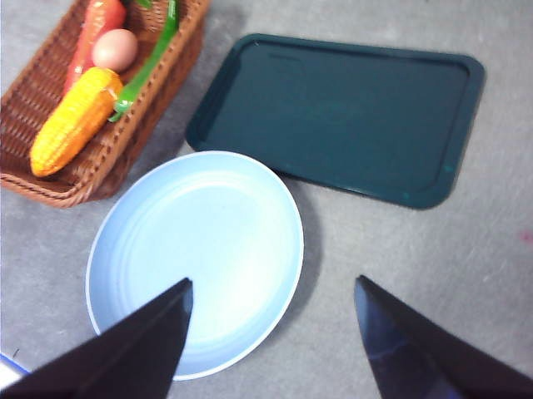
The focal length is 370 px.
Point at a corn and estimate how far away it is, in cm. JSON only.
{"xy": [82, 112], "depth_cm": 39.2}
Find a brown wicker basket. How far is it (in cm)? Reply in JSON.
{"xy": [97, 172], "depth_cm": 33.6}
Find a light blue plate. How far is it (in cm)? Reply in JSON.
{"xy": [211, 218], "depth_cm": 35.8}
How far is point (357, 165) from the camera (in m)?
0.336
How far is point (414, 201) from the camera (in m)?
0.307
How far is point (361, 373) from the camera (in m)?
0.270
